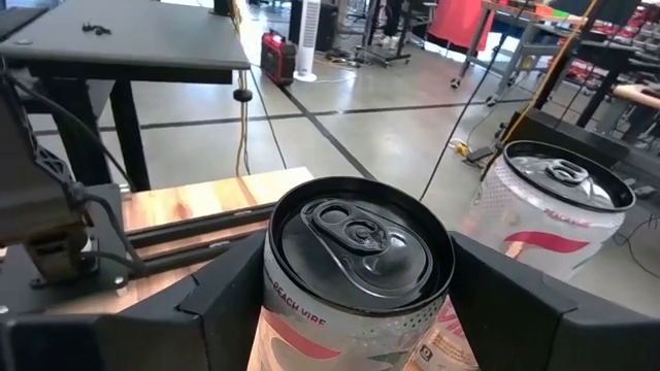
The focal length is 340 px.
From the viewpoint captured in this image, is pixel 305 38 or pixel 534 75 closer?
pixel 305 38

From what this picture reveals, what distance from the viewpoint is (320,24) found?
14.137 feet

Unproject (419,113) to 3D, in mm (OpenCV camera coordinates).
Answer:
(919, -738, 3318)

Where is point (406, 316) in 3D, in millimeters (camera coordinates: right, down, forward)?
(20, 32, 83)

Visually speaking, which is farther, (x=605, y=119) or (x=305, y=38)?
(x=305, y=38)

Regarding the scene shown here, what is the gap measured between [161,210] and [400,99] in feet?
10.99

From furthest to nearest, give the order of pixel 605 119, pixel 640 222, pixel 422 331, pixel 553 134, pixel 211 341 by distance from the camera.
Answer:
pixel 640 222 > pixel 605 119 > pixel 553 134 > pixel 422 331 > pixel 211 341

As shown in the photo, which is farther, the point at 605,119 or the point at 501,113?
the point at 501,113

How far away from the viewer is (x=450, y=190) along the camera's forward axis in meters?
2.28

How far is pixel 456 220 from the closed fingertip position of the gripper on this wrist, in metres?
2.08

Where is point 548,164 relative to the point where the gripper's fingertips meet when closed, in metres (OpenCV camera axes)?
(0.095, -0.030, 0.049)

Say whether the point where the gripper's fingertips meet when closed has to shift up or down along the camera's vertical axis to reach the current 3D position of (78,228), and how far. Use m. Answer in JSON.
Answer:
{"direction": "down", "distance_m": 0.027}

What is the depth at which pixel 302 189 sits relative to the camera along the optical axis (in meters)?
0.11

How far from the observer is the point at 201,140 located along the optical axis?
229.9 centimetres

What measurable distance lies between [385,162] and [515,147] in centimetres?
232.2

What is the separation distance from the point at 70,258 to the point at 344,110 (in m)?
2.86

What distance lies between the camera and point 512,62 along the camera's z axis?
3.47 metres

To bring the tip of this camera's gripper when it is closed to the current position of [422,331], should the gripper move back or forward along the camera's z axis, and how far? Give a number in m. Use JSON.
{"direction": "back", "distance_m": 0.020}

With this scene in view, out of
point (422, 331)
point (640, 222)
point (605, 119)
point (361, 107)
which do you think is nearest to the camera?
point (422, 331)

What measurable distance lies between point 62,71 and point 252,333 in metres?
0.80

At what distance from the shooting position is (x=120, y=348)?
0.131 feet

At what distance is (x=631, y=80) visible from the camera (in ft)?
7.21

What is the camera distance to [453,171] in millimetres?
2496

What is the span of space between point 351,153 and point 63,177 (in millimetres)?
2217

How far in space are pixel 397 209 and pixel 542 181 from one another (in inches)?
3.13

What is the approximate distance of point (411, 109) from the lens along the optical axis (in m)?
3.36

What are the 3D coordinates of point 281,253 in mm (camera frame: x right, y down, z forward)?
(-13, 18, 94)
